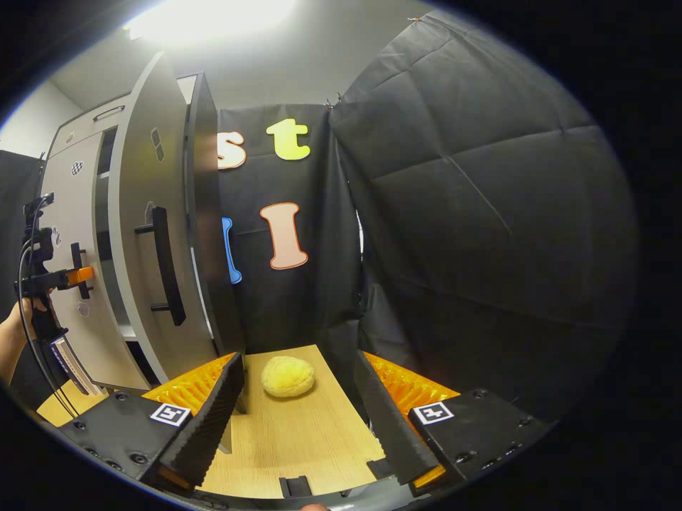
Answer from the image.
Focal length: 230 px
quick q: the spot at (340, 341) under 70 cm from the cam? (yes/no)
no
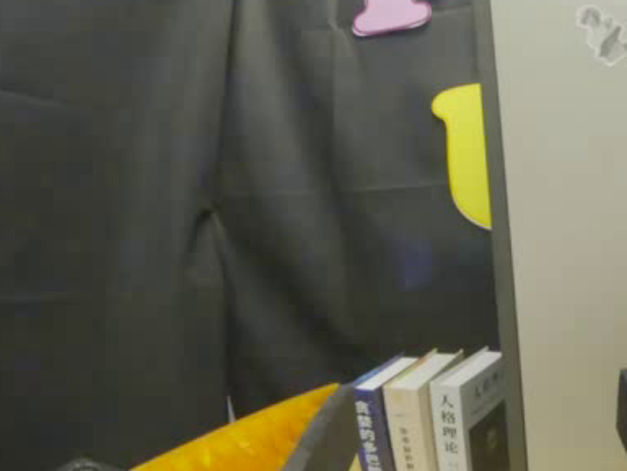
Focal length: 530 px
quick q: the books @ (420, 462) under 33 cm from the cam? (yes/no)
no
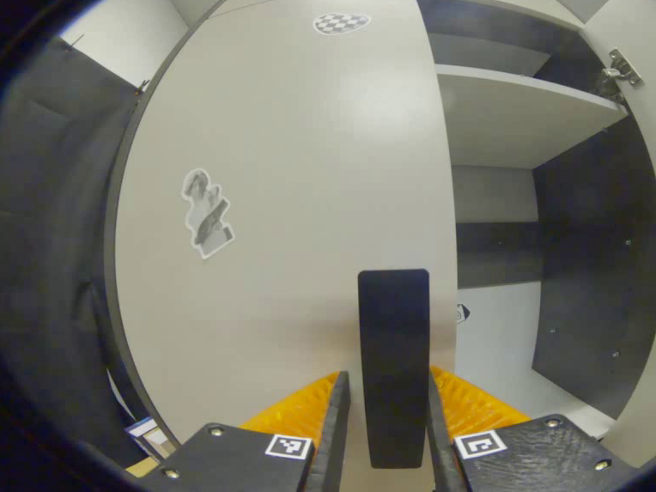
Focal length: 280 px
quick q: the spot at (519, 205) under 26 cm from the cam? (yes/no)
no
